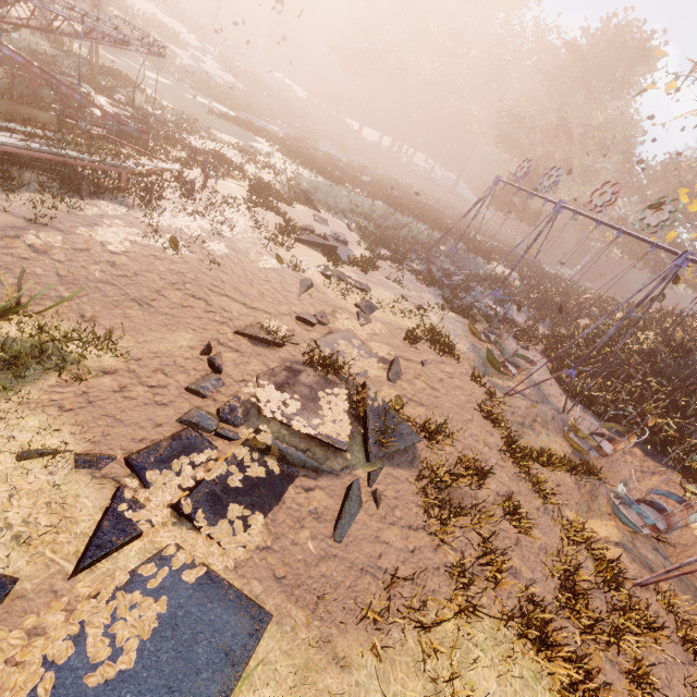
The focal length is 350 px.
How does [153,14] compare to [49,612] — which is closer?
[49,612]

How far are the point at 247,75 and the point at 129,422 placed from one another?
59280 millimetres

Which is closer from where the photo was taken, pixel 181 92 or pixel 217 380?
pixel 217 380

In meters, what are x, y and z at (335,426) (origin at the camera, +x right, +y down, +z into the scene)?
(-0.25, 1.54, 6.90)

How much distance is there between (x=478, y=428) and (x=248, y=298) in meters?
7.42

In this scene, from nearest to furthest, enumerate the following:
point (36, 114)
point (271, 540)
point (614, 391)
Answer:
point (271, 540) → point (36, 114) → point (614, 391)

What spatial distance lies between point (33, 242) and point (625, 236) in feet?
188

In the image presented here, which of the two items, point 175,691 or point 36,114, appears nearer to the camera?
point 175,691

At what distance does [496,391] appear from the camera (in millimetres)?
12172

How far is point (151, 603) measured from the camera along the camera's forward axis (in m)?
3.86

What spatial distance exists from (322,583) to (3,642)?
3292mm

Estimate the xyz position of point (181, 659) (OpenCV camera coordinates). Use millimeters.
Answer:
(-1739, 3234, 3625)

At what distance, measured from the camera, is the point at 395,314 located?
13508 millimetres

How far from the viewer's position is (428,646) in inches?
184

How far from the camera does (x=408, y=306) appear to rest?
15109mm

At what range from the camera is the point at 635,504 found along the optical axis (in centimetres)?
859

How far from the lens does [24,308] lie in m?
6.23

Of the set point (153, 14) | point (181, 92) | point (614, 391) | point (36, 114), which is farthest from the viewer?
point (153, 14)

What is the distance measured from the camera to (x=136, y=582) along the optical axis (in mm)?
3969

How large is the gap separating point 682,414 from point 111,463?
19.3 metres

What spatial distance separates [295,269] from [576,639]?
1188cm

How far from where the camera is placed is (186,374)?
265 inches

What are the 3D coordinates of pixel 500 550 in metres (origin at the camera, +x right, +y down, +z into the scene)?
(2.90, 3.86, 6.65)
